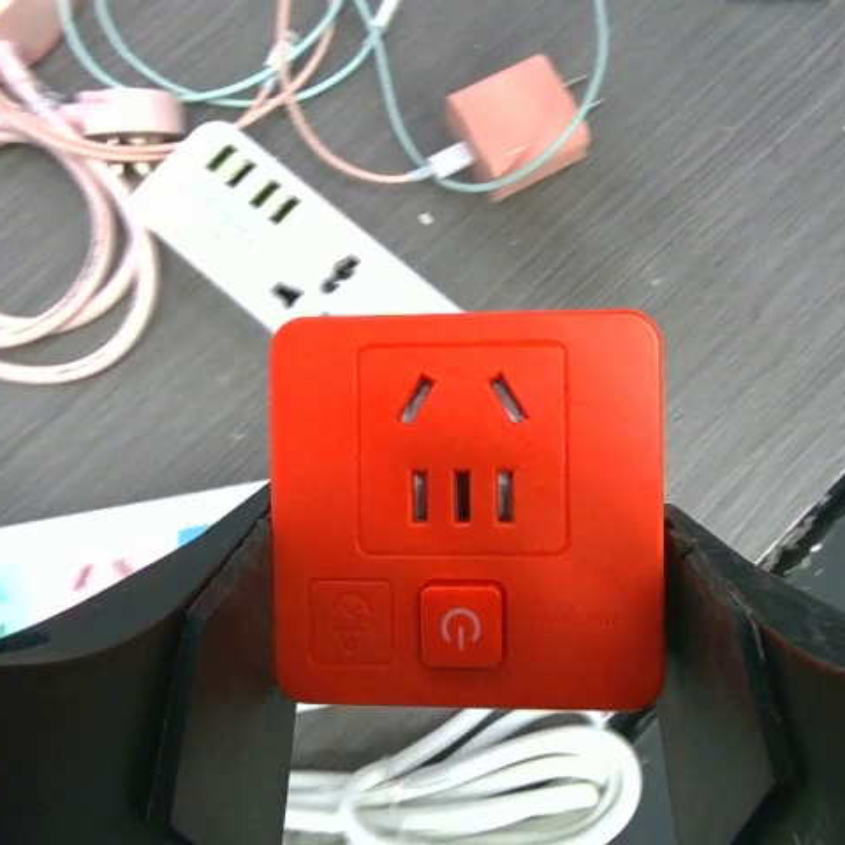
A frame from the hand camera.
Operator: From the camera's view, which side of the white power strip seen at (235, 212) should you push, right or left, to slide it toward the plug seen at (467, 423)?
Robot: left
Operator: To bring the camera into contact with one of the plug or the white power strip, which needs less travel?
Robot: the plug
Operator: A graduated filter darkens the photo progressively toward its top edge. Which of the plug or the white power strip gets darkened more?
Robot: the white power strip
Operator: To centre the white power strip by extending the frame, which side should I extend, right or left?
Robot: left
